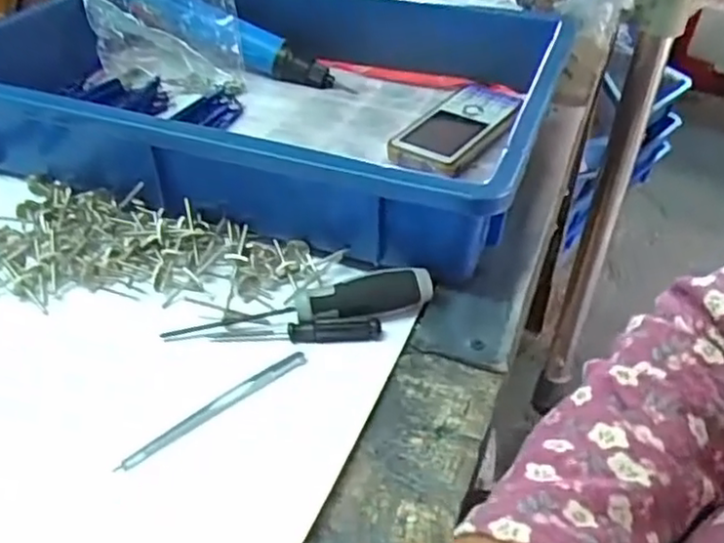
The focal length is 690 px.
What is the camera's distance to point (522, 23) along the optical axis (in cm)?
58.2

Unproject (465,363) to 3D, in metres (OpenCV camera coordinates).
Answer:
(0.055, 0.049, 0.368)

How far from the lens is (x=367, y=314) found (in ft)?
1.251

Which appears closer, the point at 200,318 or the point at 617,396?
the point at 617,396

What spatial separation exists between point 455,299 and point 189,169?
180 mm

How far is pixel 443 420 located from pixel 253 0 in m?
0.465

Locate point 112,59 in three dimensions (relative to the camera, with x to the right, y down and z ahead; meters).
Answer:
(-0.227, -0.194, 0.627)

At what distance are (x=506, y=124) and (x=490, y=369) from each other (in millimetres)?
241

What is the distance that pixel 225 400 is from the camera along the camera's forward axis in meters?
0.345

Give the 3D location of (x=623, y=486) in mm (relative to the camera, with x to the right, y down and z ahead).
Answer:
(89, 73, 236)

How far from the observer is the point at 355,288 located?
1.270 ft

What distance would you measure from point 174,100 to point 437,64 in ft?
0.784

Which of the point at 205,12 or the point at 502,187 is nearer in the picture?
the point at 502,187

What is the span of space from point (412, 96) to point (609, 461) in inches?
17.05

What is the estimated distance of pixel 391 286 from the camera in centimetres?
38.9

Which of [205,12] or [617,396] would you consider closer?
[617,396]

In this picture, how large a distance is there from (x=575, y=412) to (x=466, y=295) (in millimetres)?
140

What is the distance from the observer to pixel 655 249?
1727 millimetres

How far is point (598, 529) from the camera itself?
0.224 m

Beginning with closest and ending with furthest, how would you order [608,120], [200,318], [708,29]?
[200,318] → [608,120] → [708,29]

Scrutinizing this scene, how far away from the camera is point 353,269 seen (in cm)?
43.2

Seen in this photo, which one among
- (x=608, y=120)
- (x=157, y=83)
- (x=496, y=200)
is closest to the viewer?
(x=496, y=200)

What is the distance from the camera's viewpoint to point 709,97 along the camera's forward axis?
90.38 inches
